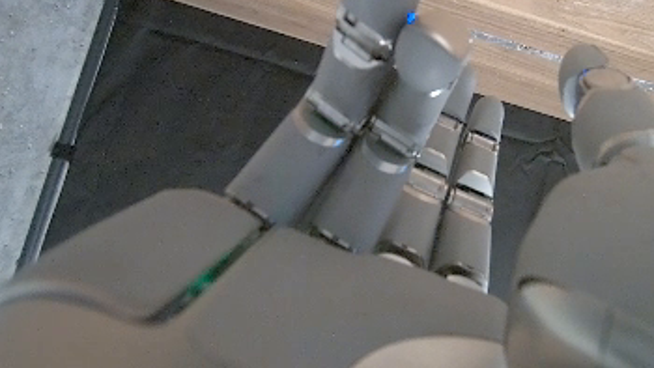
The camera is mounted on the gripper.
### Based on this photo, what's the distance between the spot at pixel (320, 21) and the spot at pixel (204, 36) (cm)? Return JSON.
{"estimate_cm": 26}

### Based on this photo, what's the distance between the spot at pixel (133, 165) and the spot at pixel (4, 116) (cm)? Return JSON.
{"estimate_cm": 16}

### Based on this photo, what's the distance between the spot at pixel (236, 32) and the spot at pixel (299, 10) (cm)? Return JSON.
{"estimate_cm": 21}

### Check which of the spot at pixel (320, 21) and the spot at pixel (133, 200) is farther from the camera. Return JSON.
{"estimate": "spot at pixel (133, 200)"}

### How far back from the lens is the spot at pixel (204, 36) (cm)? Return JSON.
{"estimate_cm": 74}

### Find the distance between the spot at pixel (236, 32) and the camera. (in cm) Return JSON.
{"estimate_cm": 73}

